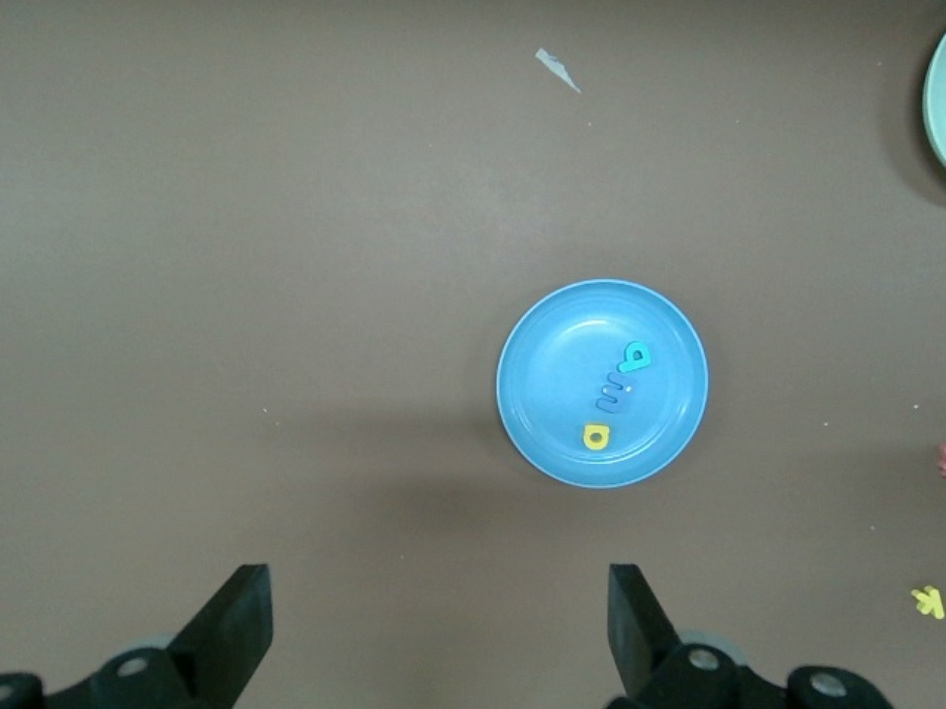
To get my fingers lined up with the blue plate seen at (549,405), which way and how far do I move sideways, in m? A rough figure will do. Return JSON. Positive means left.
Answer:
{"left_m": -0.08}
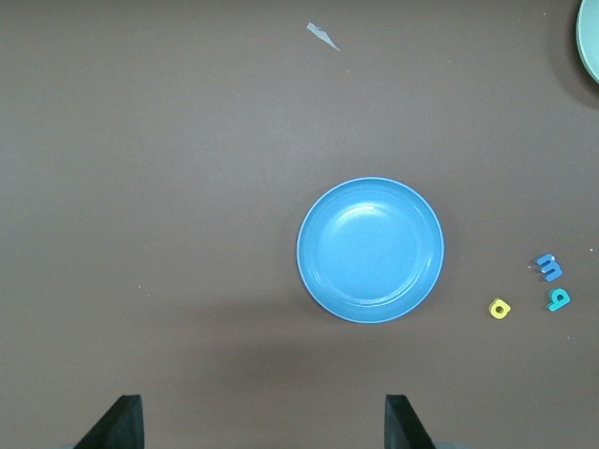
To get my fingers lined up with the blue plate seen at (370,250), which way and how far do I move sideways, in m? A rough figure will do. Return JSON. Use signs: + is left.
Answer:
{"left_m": -0.12}
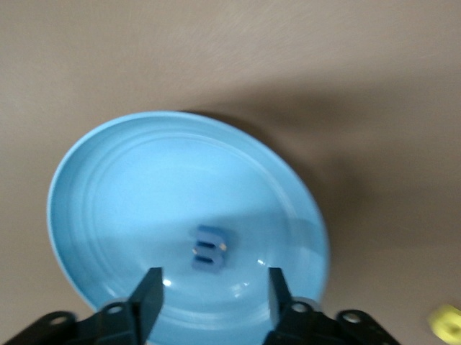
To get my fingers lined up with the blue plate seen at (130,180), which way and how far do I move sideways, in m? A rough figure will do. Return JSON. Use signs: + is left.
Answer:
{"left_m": 0.06}
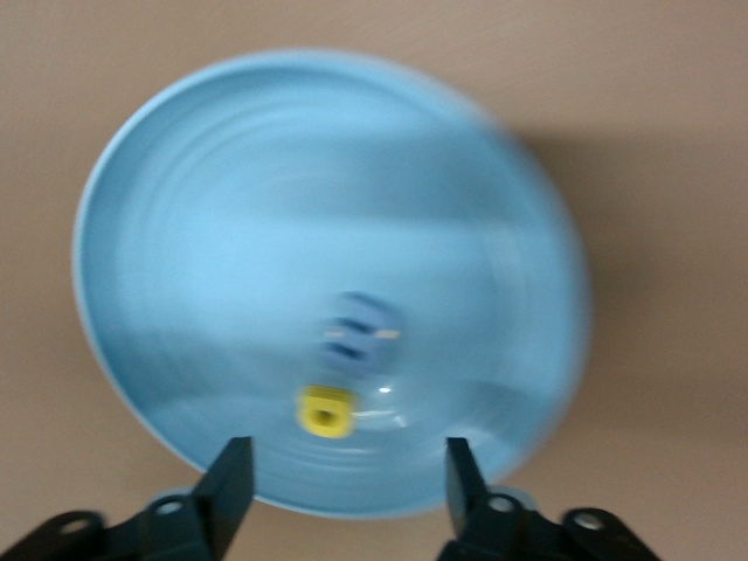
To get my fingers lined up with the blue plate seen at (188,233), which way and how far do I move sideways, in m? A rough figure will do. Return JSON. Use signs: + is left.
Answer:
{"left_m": 0.07}
